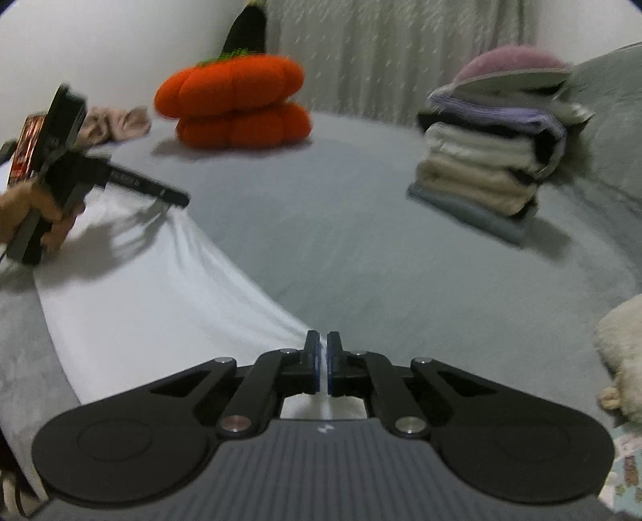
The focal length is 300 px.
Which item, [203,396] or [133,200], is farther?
[133,200]

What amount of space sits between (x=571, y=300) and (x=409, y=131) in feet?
3.916

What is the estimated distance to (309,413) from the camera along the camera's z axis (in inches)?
5.54

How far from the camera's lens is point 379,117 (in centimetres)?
223.3

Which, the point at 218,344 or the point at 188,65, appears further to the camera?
the point at 188,65

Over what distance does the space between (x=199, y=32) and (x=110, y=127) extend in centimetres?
182.9

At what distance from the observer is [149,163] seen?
0.532 m

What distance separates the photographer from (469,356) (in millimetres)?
194

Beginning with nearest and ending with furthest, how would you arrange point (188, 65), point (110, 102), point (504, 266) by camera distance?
1. point (504, 266)
2. point (110, 102)
3. point (188, 65)

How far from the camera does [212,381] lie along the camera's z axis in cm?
7.5

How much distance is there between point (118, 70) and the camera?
1292 mm

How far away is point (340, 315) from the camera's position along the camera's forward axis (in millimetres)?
222

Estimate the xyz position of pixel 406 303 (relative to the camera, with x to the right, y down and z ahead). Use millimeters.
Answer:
(69, 31, 242)

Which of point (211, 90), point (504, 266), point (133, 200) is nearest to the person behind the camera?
point (504, 266)

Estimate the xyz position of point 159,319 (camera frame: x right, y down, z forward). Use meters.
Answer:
(-0.120, 0.039, 0.191)

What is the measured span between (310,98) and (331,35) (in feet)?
2.064

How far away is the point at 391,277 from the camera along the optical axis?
0.893 feet

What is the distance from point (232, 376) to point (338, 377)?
0.112 ft

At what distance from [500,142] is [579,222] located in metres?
0.341

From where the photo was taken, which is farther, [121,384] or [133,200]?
[133,200]

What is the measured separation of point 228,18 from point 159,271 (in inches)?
114.94

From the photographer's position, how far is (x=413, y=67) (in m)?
1.927

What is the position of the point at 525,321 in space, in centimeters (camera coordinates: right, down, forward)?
(18.8, 5.2, 22.9)
